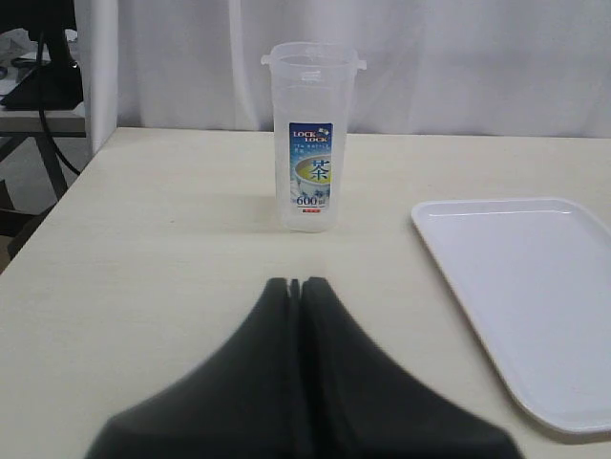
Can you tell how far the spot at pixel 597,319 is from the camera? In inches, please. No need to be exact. 15 inches
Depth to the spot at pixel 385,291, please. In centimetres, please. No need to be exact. 40 centimetres
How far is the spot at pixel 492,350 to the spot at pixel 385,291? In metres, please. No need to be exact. 0.09 metres
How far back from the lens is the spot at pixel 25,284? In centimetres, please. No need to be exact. 40 centimetres
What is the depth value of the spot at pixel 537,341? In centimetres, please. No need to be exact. 36 centimetres
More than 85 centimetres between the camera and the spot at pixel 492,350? No
